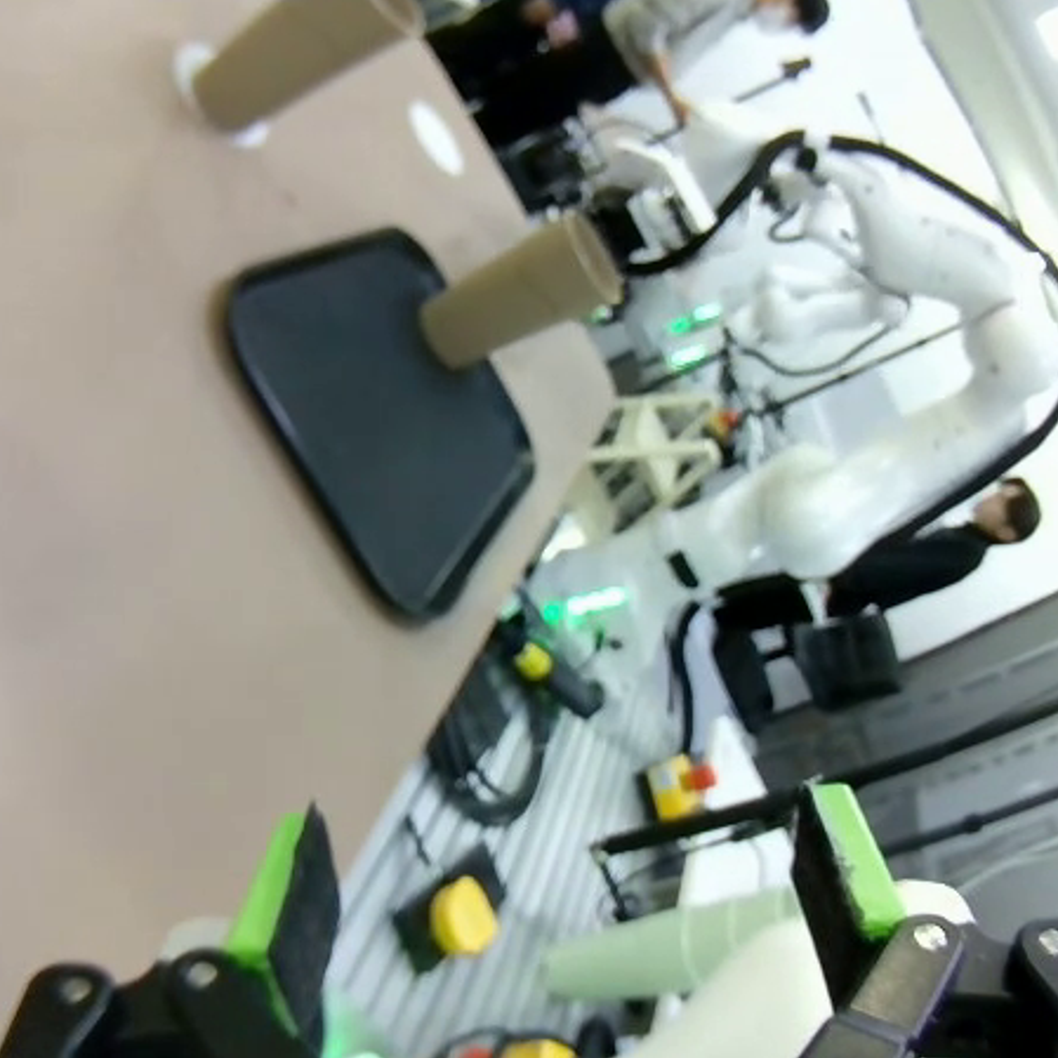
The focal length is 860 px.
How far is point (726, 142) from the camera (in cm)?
88.3
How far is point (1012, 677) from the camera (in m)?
3.568
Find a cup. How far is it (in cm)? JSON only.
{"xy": [557, 274], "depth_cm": 66.9}
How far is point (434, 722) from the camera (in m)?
0.546
